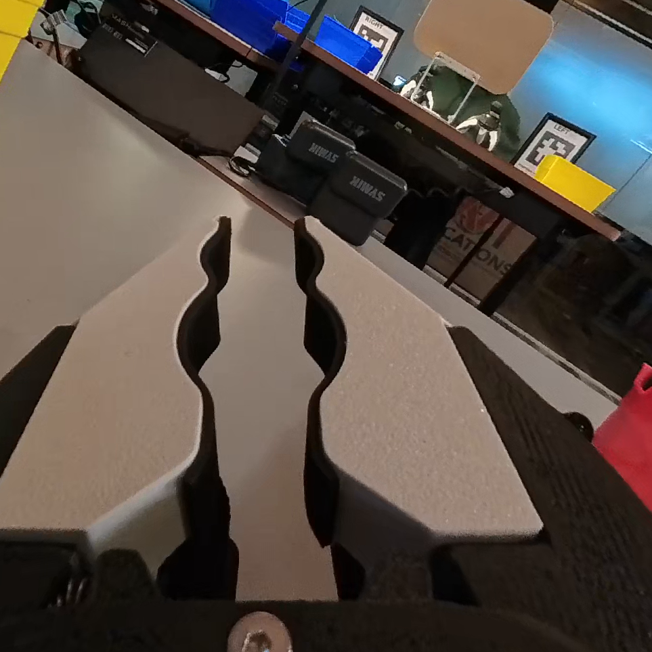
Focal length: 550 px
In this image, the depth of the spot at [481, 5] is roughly 1504 mm.
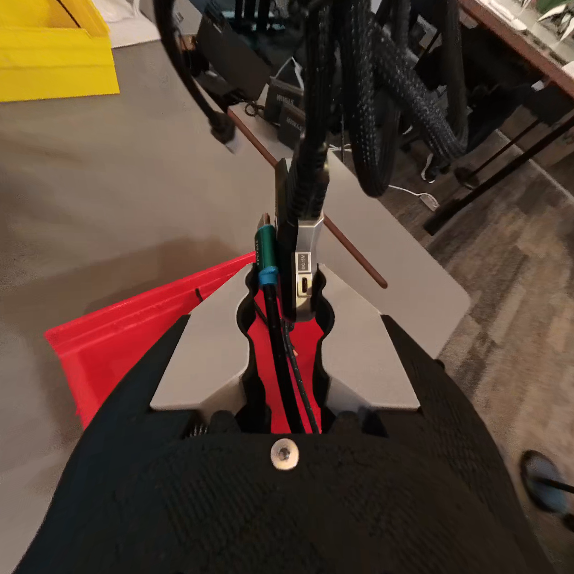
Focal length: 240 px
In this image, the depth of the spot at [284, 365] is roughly 110 mm.
